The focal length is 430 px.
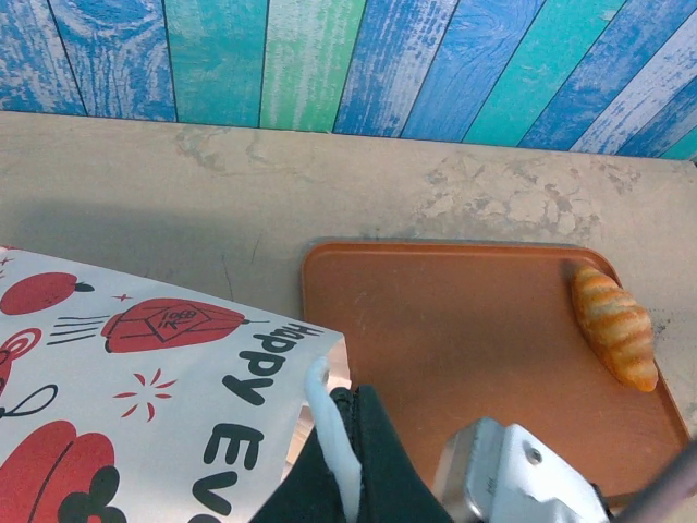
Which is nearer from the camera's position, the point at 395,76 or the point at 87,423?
the point at 87,423

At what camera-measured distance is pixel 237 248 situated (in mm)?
418

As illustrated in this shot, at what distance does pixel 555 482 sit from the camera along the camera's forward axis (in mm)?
153

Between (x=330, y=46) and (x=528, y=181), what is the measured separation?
312mm

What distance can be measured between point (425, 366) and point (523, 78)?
0.380m

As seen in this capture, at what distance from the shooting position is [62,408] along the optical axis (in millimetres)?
135

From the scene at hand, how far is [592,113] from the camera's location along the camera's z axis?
23.56 inches

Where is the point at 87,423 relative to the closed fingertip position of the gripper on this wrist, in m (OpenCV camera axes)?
(-0.083, 0.017, 0.036)

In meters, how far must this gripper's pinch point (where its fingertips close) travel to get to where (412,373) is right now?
0.312

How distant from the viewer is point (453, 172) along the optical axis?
1.785 feet

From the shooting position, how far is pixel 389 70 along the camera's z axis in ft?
1.599

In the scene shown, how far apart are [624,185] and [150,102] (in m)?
0.646

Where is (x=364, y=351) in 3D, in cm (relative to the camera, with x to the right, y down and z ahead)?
(1.3, 8.2, 39.3)

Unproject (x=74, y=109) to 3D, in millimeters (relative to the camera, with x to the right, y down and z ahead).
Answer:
(-304, -168, 463)

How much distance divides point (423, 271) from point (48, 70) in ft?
1.417

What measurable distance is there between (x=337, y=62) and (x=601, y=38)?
1.030 ft

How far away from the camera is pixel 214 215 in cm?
42.9

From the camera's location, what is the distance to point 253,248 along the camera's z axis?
422mm

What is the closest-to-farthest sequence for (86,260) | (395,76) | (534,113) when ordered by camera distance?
(86,260) → (395,76) → (534,113)

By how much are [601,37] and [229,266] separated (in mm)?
497

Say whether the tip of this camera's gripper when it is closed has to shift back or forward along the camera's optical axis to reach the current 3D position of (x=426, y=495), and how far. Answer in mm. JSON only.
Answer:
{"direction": "back", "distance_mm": 41}

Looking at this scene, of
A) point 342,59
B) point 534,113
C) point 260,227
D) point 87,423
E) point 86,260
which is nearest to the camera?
point 87,423

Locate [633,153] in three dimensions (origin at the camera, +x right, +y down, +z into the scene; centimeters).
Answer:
(46.5, -17.9, 69.2)

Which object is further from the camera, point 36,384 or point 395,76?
point 395,76

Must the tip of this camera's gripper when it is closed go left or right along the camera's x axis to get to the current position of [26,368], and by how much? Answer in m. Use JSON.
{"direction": "left", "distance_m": 0.114}

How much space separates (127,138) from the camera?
0.449 meters
